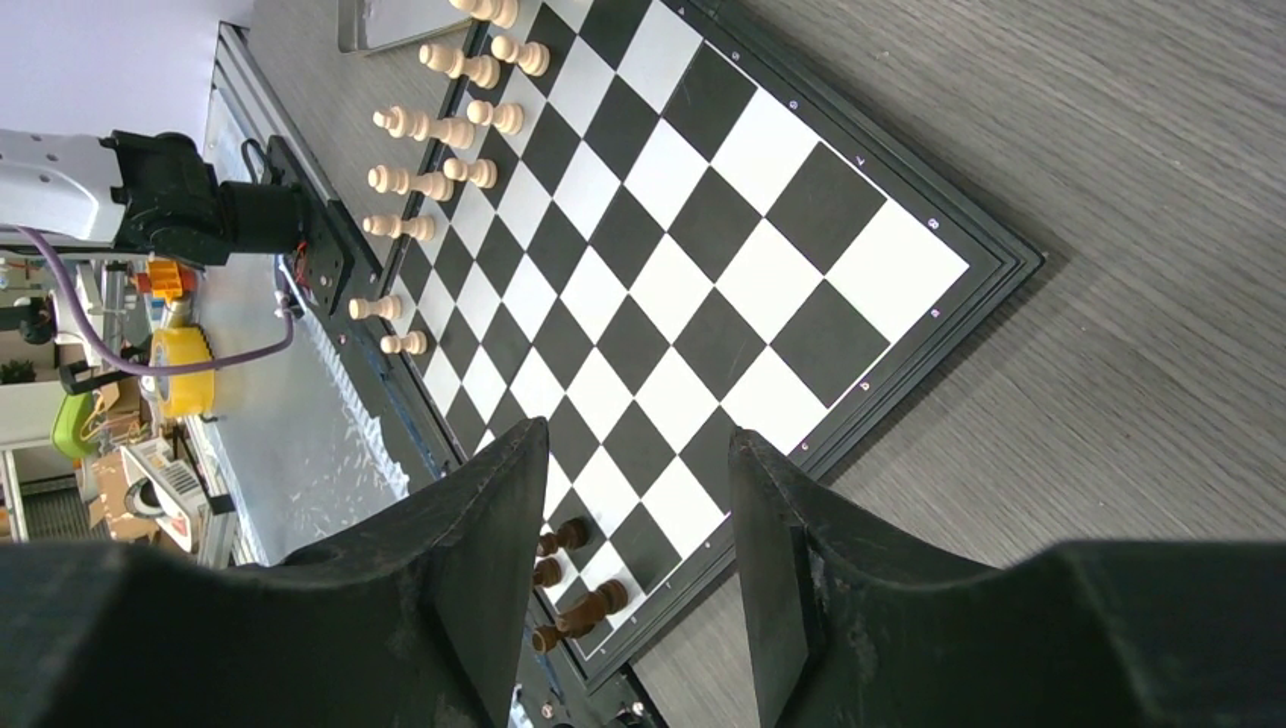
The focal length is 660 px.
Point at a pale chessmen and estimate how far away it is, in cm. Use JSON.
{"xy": [443, 59], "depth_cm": 34.2}
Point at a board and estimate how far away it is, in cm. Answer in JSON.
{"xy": [716, 266], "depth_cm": 27.5}
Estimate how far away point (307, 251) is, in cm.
59.4
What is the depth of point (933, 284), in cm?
21.7
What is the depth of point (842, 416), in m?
0.244
